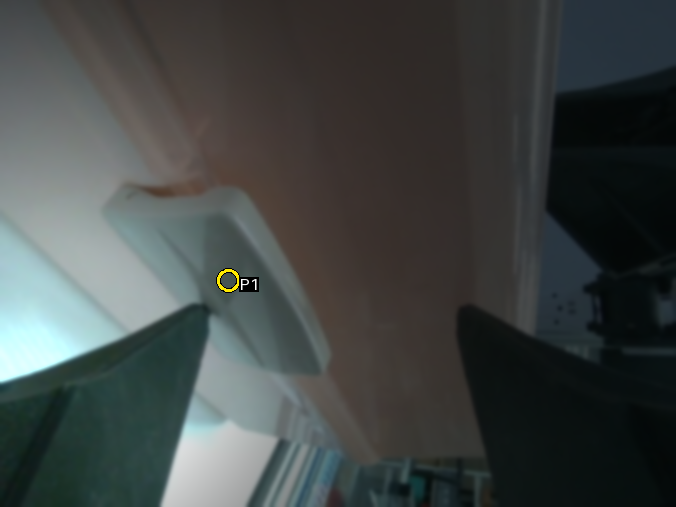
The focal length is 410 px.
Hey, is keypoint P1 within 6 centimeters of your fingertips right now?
Yes.
